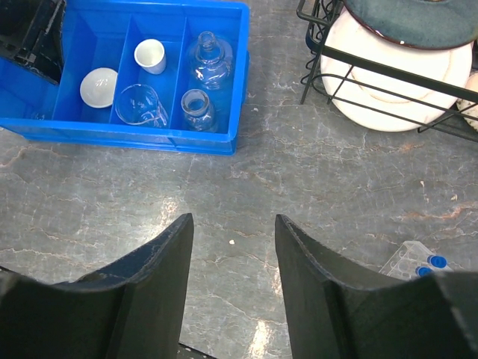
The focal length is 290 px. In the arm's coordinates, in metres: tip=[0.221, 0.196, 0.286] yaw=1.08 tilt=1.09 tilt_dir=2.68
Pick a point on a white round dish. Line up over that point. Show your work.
White round dish: pixel (98, 84)
Going straight down, the gripper lands at: (247, 237)
Gap right in the picture ≈ -0.222 m
Gap up in the picture ≈ 0.229 m
Picture right, in the arm's axes = (cos(yaw), sin(yaw)) = (cos(1.08), sin(1.08)) = (0.471, 0.882)
Picture up, in the arm's axes = (-sin(yaw), cos(yaw)) = (-0.882, 0.471)
Move = gap right × picture right + gap up × picture up = -0.222 × (0.471, 0.882) + 0.229 × (-0.882, 0.471) = (-0.307, -0.088) m
New position = tip + move = (0.221, 0.196) + (-0.307, -0.088) = (-0.086, 0.108) m
Length of the move = √((-0.307)² + (-0.088)²) = 0.319 m
Lined up before moving (within 0.02 m)? 0.319 ≥ 0.02, so no
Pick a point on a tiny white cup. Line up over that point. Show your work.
Tiny white cup: pixel (150, 55)
Going straight down, the gripper lands at: (247, 237)
Gap right in the picture ≈ -0.142 m
Gap up in the picture ≈ 0.270 m
Picture right, in the arm's axes = (cos(yaw), sin(yaw)) = (cos(1.08), sin(1.08)) = (0.471, 0.882)
Picture up, in the arm's axes = (-sin(yaw), cos(yaw)) = (-0.882, 0.471)
Move = gap right × picture right + gap up × picture up = -0.142 × (0.471, 0.882) + 0.270 × (-0.882, 0.471) = (-0.305, 0.002) m
New position = tip + move = (0.221, 0.196) + (-0.305, 0.002) = (-0.084, 0.198) m
Length of the move = √((-0.305)² + 0.002²) = 0.305 m
Lined up before moving (within 0.02 m)? 0.305 ≥ 0.02, so no
